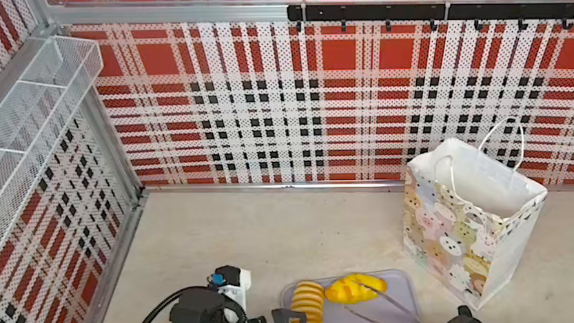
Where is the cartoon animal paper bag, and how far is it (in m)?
(468, 209), 0.848 m
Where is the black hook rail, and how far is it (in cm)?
(386, 14), 90.0 cm
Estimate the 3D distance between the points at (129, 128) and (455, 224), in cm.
75.5
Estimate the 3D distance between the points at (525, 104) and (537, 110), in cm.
3.2
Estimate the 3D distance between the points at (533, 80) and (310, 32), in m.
0.473
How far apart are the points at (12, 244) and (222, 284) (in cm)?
39.9
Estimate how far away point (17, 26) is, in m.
0.858
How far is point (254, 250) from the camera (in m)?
1.128
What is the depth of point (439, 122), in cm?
115.6
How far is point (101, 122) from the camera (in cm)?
108.6
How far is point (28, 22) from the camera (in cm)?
88.8
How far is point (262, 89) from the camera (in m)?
1.073
